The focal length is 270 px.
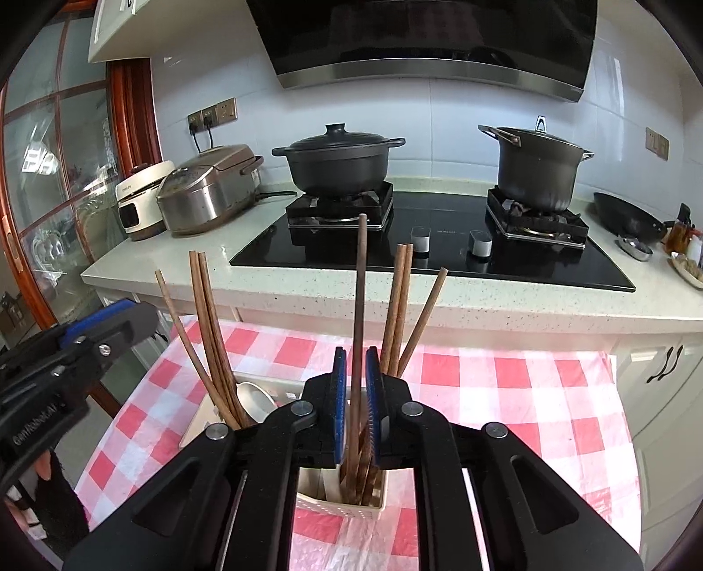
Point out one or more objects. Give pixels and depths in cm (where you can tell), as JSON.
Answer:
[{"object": "stove", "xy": [440, 246], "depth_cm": 46.1}, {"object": "counter", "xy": [483, 303], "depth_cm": 33.3}, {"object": "white holder", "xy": [343, 501]}]

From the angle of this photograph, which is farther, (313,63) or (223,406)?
(313,63)

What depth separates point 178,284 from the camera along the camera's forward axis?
451mm

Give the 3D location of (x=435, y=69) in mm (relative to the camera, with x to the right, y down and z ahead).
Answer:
(220, -597, 524)

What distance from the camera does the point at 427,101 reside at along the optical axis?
0.655 metres

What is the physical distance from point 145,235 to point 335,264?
0.775m

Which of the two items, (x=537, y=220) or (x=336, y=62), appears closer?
(x=537, y=220)

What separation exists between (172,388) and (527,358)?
1.907 ft

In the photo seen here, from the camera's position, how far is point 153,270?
1.712 feet

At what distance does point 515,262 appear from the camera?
405 mm

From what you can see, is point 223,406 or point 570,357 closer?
point 223,406

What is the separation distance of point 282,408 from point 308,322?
0.358 metres

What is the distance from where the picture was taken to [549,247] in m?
0.448

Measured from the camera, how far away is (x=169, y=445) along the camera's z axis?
272mm

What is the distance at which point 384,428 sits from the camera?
7.4cm

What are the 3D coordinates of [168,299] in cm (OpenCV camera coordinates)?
(-14.2, 0.7, 17.4)

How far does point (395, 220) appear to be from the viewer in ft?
1.897

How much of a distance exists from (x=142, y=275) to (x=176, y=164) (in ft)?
2.472
